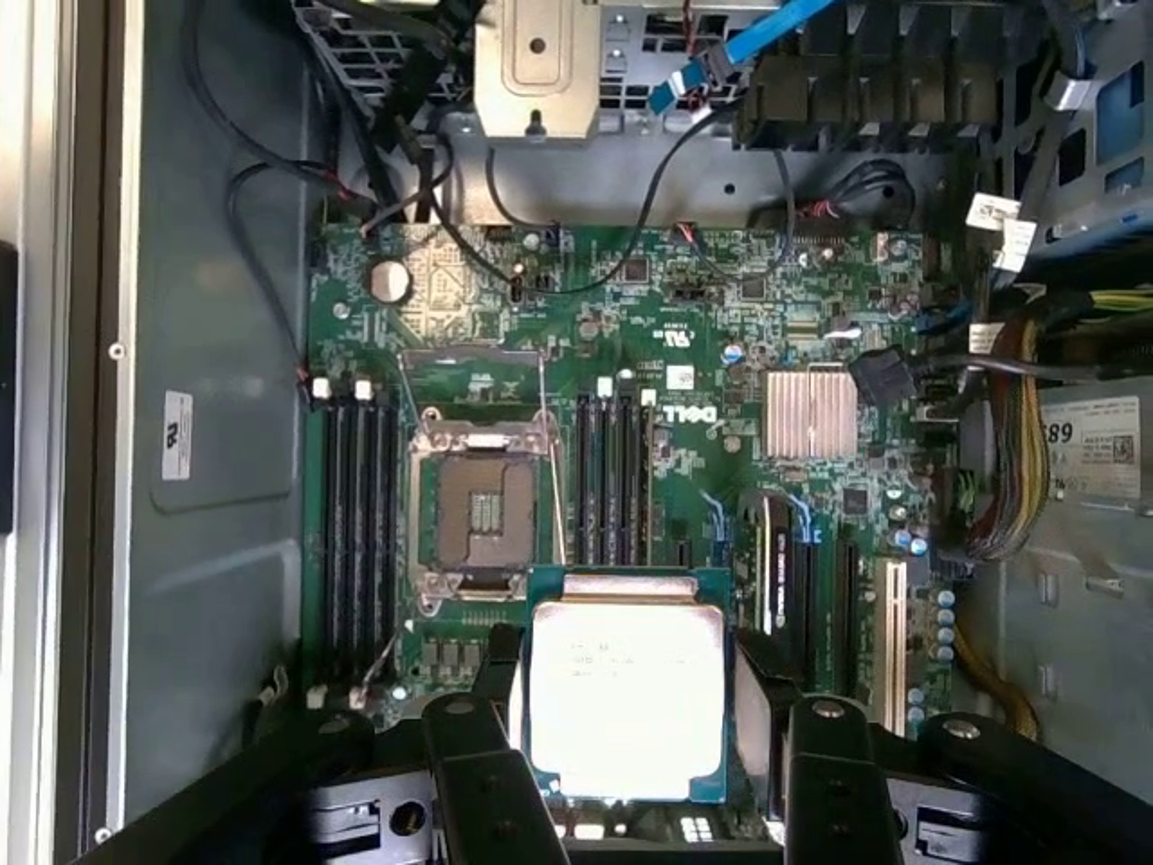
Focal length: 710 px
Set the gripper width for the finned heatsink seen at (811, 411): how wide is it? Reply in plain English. Around 4.4 cm across.
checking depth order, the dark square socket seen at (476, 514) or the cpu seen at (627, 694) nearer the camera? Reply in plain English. I'd say the cpu.
